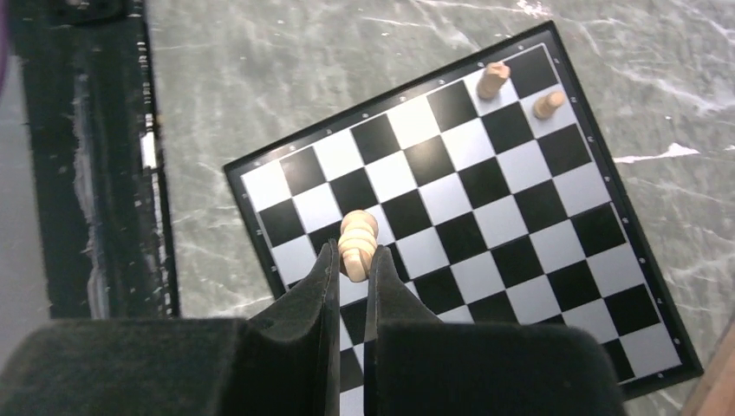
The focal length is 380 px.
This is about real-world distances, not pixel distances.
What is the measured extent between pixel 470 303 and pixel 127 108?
33.7cm

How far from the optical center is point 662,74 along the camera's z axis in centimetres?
28.4

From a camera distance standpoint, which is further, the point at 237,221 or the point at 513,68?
the point at 237,221

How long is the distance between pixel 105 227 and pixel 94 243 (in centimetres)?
1.7

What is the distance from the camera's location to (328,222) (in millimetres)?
297

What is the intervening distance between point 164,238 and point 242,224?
0.075 m

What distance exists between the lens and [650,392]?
27.4 cm

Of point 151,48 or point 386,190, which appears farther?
point 151,48

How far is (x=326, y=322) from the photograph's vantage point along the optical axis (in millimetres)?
73

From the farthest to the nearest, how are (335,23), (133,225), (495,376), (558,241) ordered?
(133,225)
(335,23)
(558,241)
(495,376)

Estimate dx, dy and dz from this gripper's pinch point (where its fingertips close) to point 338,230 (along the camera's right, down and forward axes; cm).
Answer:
(-2.2, 0.0, 14.8)

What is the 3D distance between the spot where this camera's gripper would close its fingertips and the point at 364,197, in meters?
0.147

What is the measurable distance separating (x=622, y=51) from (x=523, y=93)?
0.088 metres

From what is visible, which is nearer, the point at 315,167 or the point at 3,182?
the point at 315,167

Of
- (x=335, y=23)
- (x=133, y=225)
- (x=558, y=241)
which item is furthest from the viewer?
(x=133, y=225)

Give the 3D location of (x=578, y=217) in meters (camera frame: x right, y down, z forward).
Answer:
(0.151, 0.008, 0.277)

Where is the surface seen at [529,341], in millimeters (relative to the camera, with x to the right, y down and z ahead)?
(13, 12, 32)

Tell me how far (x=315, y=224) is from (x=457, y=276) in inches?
4.62

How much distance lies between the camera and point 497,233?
28.3 cm

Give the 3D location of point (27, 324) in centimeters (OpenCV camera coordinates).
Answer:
(-31.9, 10.9, 34.2)

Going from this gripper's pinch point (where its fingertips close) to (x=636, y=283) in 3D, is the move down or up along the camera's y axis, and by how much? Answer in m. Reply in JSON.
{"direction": "down", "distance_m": 0.038}

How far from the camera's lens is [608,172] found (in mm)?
275

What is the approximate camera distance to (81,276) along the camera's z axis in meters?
0.335

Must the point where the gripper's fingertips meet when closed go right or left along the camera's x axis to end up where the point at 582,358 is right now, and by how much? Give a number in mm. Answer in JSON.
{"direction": "right", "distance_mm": 23}

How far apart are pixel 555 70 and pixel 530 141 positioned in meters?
0.056

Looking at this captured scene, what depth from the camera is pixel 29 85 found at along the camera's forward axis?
0.338 m

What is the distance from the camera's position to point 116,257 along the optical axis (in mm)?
333
